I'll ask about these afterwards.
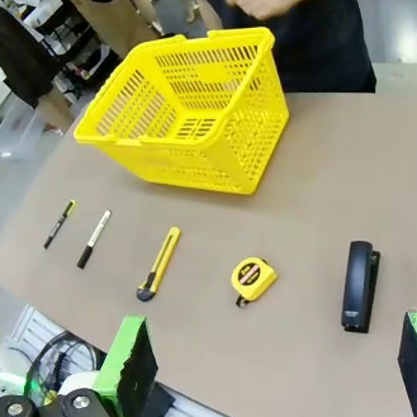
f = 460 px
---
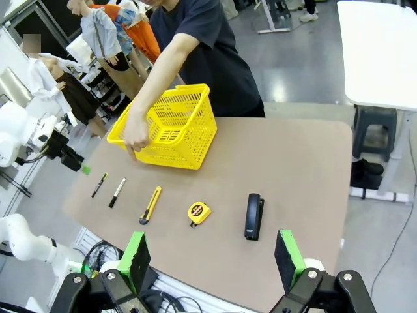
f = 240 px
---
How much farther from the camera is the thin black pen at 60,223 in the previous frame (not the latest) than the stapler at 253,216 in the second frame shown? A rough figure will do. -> 41 centimetres.
